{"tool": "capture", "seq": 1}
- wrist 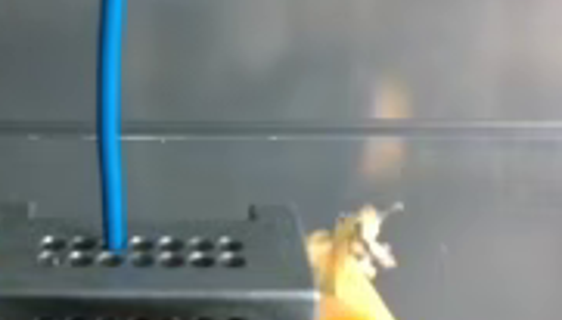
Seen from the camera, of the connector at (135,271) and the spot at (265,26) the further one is the spot at (265,26).
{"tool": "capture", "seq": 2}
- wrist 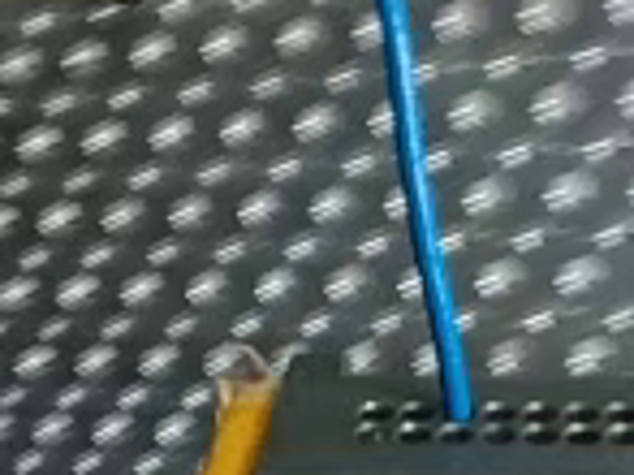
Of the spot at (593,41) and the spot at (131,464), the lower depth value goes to the spot at (593,41).
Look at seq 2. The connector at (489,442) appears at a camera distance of 115 millimetres.
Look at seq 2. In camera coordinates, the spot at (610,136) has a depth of 284 millimetres.
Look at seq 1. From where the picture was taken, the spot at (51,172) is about 237 millimetres away.
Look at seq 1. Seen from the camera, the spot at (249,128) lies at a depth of 230 millimetres.
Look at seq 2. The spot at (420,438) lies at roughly 117 millimetres from the camera.
